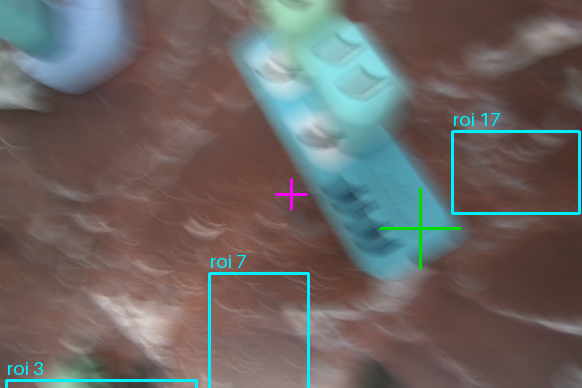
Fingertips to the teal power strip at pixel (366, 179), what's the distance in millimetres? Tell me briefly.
approx 106mm
